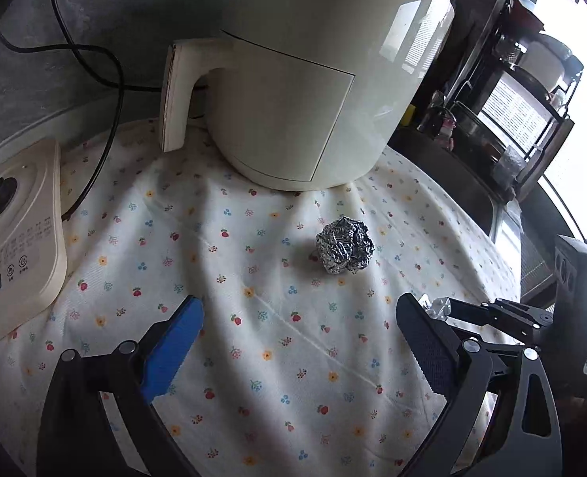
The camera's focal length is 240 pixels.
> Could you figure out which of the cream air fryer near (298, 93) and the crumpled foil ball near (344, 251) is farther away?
The crumpled foil ball.
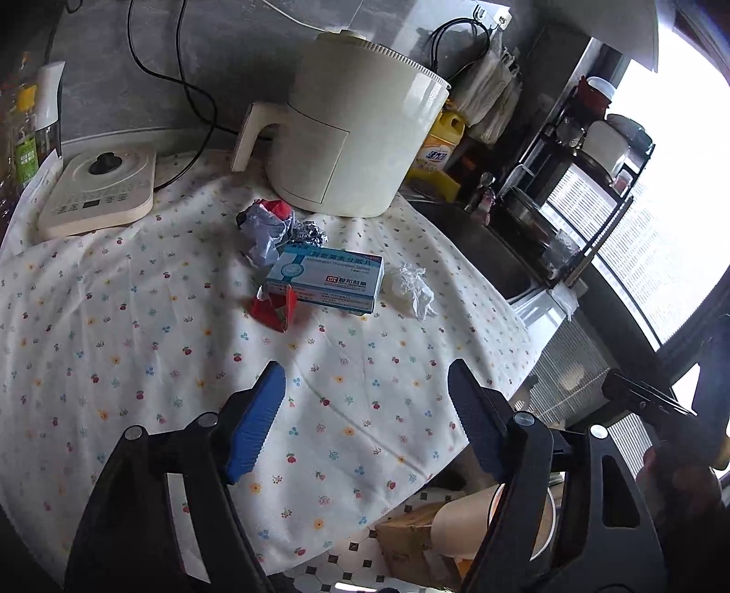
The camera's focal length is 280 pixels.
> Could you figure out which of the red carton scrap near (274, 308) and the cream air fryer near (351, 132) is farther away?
The cream air fryer.
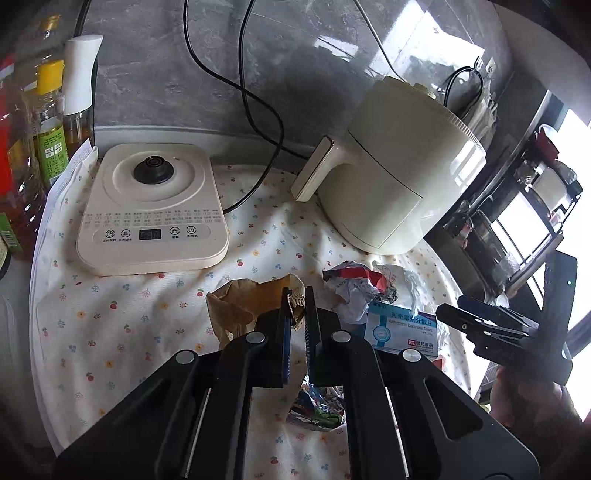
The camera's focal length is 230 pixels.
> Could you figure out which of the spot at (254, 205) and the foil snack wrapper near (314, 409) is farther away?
The spot at (254, 205).
